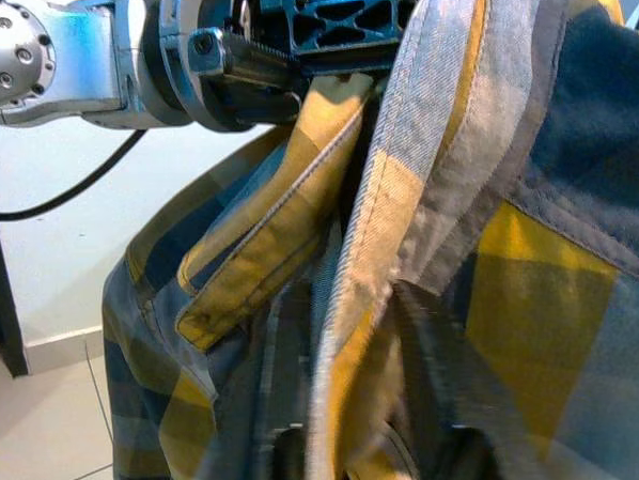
Guess how far the surface at column 302, row 432 is from the lens. In millimeters, please. Reply in plain English.
=> Measured from the camera, the surface at column 302, row 432 is 67 millimeters away.
Need depth of the surface at column 353, row 229 from the camera. In millimeters, please. Reply in plain English.
=> From the lens, the surface at column 353, row 229 is about 85 millimeters away.
which of the surface at column 427, row 89 and the surface at column 149, row 260 does the camera see from farther away
Reply in plain English.
=> Of the two, the surface at column 427, row 89 and the surface at column 149, row 260, the farther is the surface at column 149, row 260.
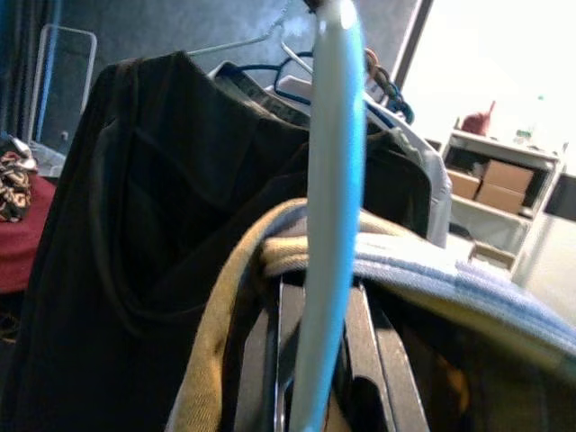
Guess how far the surface at column 66, row 173 is from the lens. In millimeters, please. Reply in plain English.
=> Measured from the camera, the surface at column 66, row 173 is 410 millimeters away.
Need depth of the surface at column 297, row 400 from the camera. In millimeters, please. Reply in plain English.
=> From the lens, the surface at column 297, row 400 is about 60 millimeters away.
which of the surface at column 51, row 233 and the surface at column 151, row 127 does the camera see from farther away
Reply in plain English.
=> Of the two, the surface at column 51, row 233 and the surface at column 151, row 127, the farther is the surface at column 51, row 233.
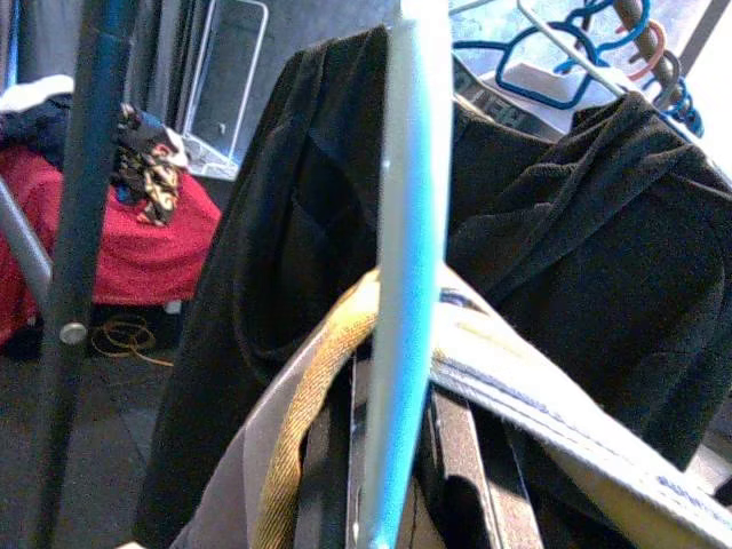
Guess how far the surface at column 286, row 514 is from the lens. In millimeters, please. Reply in plain English.
=> Measured from the camera, the surface at column 286, row 514 is 69 millimeters away.
Need depth of the surface at column 279, row 203 from the camera. In millimeters, please. Reply in plain English.
=> From the lens, the surface at column 279, row 203 is about 368 millimeters away.
which of the surface at column 591, row 169 and the surface at column 349, row 475 does the camera see from farther away
Reply in plain English.
=> Of the two, the surface at column 591, row 169 and the surface at column 349, row 475, the farther is the surface at column 591, row 169.
